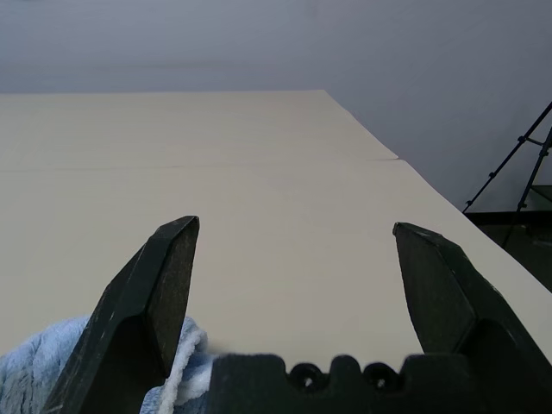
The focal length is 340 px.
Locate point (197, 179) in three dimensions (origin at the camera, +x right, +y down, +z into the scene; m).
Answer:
(-0.093, -0.034, 0.430)

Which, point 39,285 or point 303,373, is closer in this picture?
point 303,373

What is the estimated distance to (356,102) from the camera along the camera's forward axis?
101.7cm

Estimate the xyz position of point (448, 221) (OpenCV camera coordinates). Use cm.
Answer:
(16.7, 1.4, 31.9)

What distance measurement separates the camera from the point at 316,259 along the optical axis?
27.8 centimetres

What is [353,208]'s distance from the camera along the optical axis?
1.141ft

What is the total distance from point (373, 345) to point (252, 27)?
0.867 meters

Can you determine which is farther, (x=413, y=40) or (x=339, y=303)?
(x=413, y=40)

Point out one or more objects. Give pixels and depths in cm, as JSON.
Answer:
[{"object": "rag", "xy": [34, 366], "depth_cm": 16.0}]

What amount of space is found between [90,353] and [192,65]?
3.065 feet

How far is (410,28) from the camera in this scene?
94.2 cm

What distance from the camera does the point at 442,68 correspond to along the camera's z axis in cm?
101.3

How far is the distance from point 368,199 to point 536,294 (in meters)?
0.166

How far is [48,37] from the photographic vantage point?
2.660 ft

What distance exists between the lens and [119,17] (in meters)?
0.813

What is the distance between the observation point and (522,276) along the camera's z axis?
0.822 ft

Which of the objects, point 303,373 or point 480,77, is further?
point 480,77

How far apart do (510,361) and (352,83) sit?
101.4 centimetres
